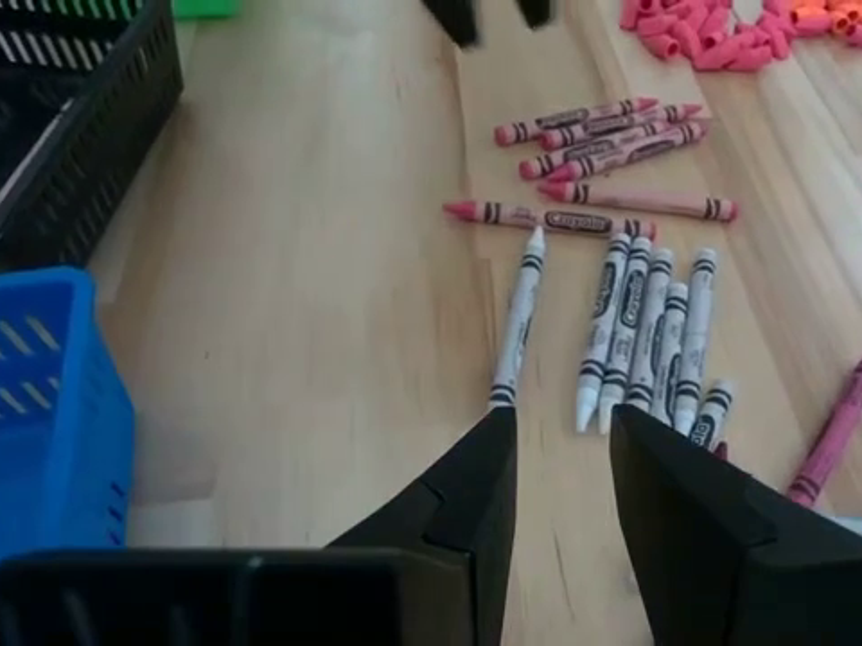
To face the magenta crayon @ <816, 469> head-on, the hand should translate 0.092 metres right and 0.060 metres down.
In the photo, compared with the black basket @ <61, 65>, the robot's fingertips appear lower.
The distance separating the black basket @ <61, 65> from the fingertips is 0.309 metres.
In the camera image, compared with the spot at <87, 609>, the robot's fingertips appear higher.
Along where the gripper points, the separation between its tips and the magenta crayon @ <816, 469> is 0.073 metres.
